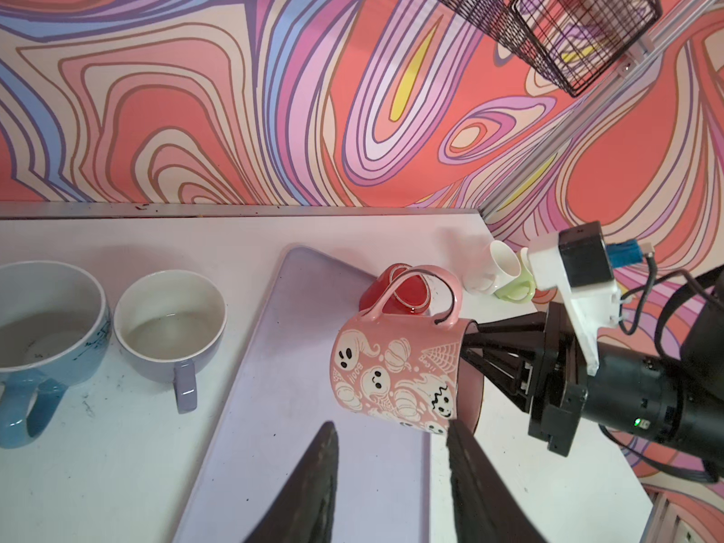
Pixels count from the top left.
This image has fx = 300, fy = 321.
Operator: Find the depth of pixel x=716, y=263.
Robot: Close to 48.8 cm.
Operator: need distance the pink mug at x=389, y=371 to the blue mug at x=32, y=319
Robot: 31.6 cm
Operator: Estimate the distance from the camera to the pink mug at x=389, y=371.
Robot: Depth: 23.4 cm.
Operator: how far away is the blue mug at x=32, y=319 from the camera in this shot
Robot: About 29.9 cm.
